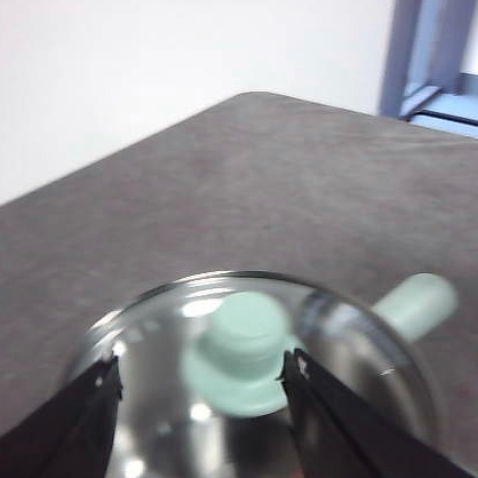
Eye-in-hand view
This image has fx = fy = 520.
### If the gripper moves 1 in in the direction it points, is it still short of the knob at (243,347), or not? (Y/N)
Y

